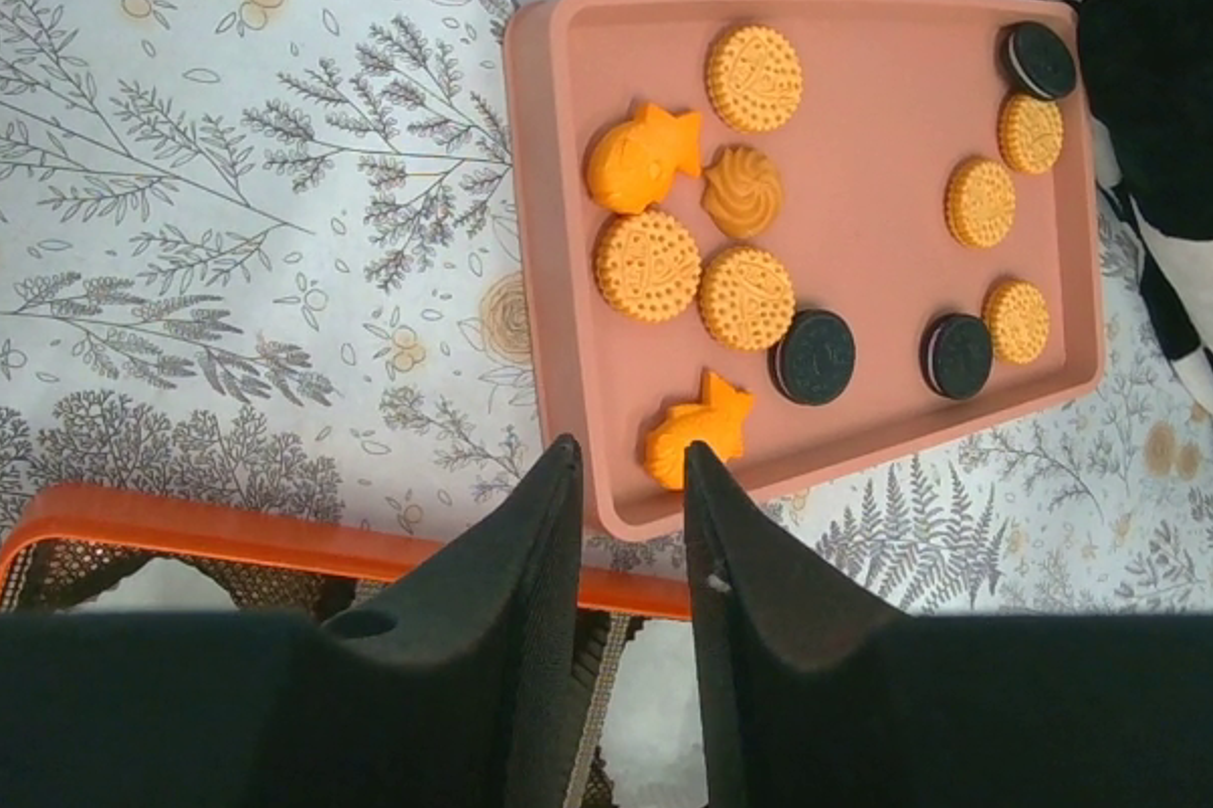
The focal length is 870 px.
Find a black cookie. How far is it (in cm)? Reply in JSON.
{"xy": [812, 358], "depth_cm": 41.2}
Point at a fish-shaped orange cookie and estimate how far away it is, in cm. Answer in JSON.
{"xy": [646, 150], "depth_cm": 35.7}
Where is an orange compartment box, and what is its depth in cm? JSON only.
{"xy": [87, 514], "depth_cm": 25.9}
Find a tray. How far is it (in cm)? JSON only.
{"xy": [610, 41], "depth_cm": 36.4}
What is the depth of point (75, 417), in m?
0.293
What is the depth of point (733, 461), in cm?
41.1
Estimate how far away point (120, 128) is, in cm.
29.4
